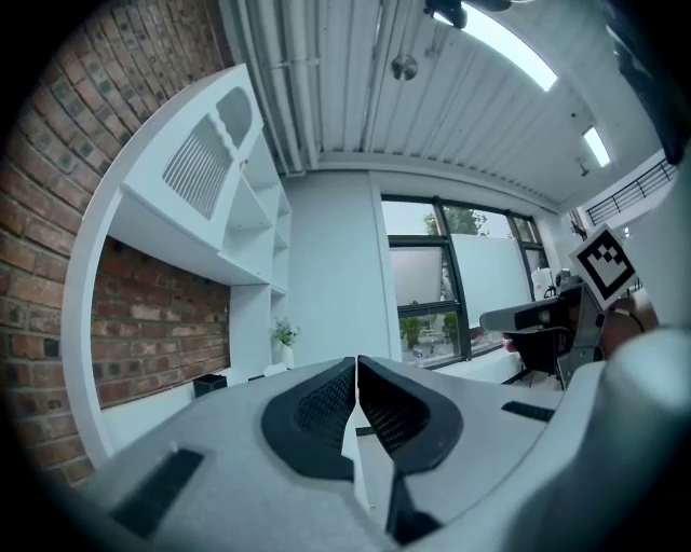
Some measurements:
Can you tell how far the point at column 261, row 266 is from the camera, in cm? 76.6 centimetres.
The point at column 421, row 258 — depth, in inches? 73.5 inches.
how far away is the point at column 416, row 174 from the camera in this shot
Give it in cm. 181.7 centimetres.
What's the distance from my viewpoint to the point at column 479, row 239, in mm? 1957 millimetres.
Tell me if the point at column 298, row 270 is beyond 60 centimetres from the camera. Yes.
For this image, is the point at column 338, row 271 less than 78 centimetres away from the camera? No.
